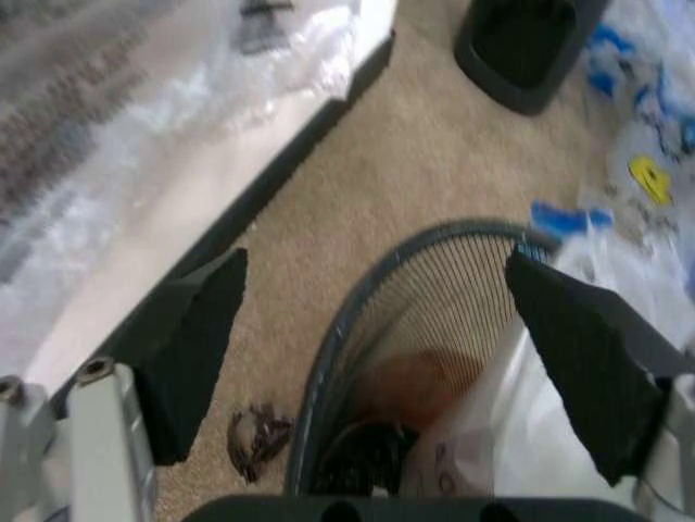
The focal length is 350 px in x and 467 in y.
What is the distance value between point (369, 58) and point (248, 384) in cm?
44.0

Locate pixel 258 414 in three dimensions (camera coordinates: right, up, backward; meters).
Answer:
(-0.095, -0.123, -0.375)

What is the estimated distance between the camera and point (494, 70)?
26.94 inches

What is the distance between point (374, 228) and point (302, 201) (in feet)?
0.350

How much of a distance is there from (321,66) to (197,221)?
17.5 centimetres

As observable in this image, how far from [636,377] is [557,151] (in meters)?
0.747

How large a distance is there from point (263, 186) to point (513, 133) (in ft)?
1.667

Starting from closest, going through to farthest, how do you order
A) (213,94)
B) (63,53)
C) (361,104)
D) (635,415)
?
(635,415) < (63,53) < (213,94) < (361,104)

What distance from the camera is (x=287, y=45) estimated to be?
260mm

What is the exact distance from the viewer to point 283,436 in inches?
14.73

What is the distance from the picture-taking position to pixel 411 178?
0.574 metres

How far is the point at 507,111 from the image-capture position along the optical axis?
0.715m

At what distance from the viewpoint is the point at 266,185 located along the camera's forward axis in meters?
0.457

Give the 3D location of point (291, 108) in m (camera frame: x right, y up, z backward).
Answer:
(-0.070, 0.142, -0.439)

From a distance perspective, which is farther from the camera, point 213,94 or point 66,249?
point 213,94

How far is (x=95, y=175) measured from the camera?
0.180m

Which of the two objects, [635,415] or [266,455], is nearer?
[635,415]

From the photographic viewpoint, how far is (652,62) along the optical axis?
66.7cm

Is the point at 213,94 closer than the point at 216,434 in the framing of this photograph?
Yes

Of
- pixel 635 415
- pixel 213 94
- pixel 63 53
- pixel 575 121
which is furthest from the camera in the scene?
pixel 575 121

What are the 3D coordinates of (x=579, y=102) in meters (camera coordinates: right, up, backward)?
(0.519, 0.265, -0.789)

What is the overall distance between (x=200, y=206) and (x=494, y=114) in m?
0.588

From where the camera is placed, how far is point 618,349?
0.262ft
